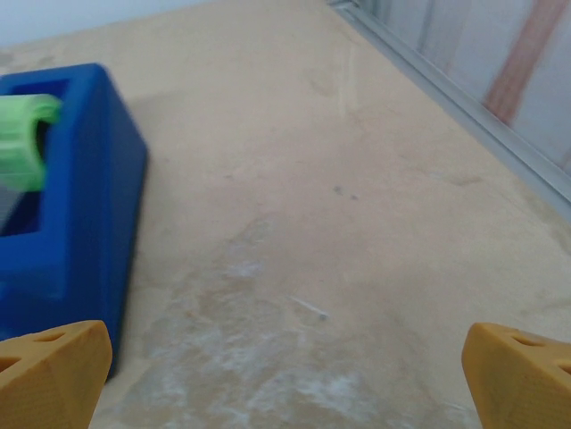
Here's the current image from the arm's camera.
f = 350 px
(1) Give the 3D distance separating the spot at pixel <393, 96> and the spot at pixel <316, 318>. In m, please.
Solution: About 0.183 meters apart.
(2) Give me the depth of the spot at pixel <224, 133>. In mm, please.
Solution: Close to 251 millimeters.
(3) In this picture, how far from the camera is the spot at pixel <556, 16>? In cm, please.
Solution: 24.1 centimeters, roughly.
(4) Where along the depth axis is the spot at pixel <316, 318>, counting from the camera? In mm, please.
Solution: 166 millimeters, roughly.
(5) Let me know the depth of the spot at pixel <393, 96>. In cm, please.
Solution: The camera is 26.6 centimeters from the spot at pixel <393, 96>.
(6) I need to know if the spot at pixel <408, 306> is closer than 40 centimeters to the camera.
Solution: yes
